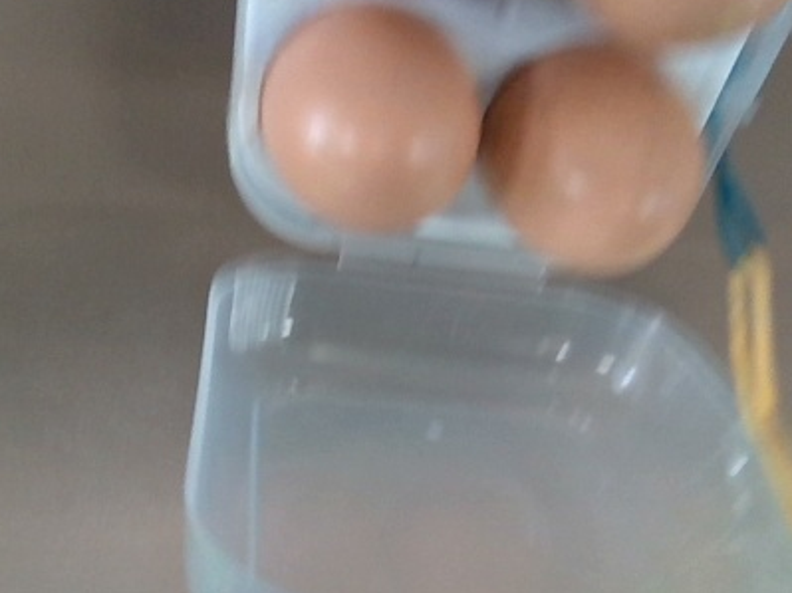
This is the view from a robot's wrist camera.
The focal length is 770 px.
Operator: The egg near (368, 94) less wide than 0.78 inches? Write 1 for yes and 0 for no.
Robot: 0
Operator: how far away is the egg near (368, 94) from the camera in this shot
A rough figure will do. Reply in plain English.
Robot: Maybe 5 inches.
